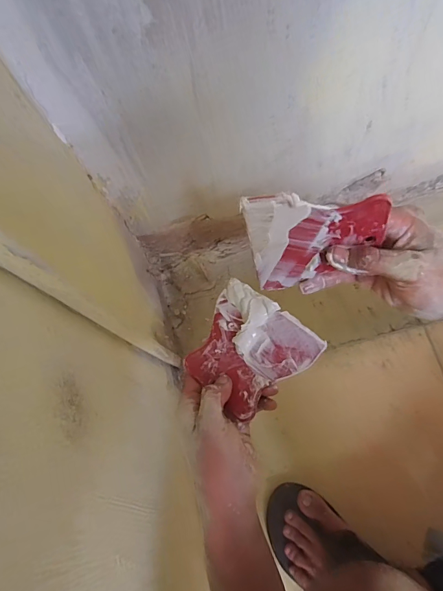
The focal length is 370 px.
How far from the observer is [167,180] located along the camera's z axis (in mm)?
429

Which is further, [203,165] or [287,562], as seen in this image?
[287,562]

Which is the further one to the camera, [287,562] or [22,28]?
[287,562]

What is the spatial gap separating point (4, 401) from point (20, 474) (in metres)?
0.037

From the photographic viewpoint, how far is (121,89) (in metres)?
0.305

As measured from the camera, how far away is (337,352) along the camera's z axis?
62.3 centimetres

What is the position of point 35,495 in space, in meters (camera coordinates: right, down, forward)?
(-0.094, 0.101, 0.185)

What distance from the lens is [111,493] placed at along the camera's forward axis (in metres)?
0.277

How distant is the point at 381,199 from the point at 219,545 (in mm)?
310

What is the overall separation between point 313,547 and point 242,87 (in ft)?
1.998

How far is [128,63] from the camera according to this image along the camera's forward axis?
11.25 inches

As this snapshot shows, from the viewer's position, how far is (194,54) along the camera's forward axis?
0.291m

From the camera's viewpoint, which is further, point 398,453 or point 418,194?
point 418,194

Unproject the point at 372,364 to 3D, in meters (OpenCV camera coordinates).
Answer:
(0.254, 0.116, 0.618)

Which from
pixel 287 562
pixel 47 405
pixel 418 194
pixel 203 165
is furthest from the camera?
pixel 418 194

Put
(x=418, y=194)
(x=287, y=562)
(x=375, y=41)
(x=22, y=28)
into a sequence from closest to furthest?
(x=22, y=28) < (x=375, y=41) < (x=287, y=562) < (x=418, y=194)

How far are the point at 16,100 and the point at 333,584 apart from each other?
38.6 centimetres

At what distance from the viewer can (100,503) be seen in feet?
0.838

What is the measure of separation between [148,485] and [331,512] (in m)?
0.328

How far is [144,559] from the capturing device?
1.022ft

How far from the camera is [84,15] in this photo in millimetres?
245

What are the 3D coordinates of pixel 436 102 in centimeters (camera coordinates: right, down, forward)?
(25.4, -22.8, 43.2)

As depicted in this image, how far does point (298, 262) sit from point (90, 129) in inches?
8.90
